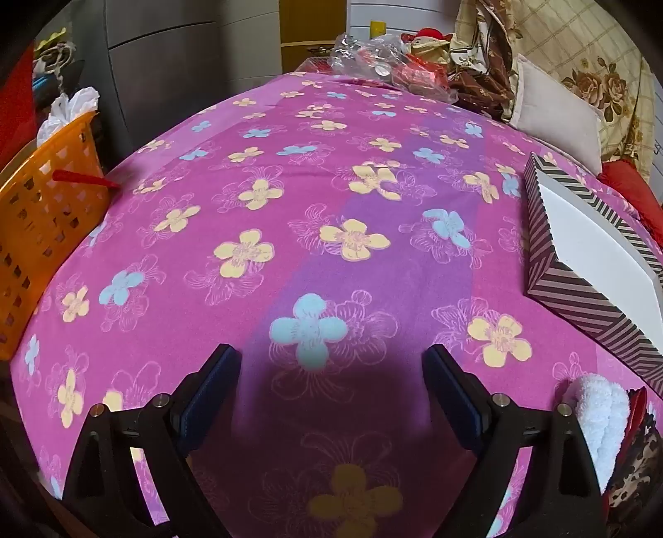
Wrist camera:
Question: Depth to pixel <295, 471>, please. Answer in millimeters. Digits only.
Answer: 84

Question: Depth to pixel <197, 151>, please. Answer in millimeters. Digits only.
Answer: 267

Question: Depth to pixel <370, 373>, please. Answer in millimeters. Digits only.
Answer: 113

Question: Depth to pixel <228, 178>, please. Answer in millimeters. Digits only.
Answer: 217

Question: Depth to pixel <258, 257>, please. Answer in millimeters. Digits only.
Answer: 156

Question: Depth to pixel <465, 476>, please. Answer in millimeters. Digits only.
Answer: 78

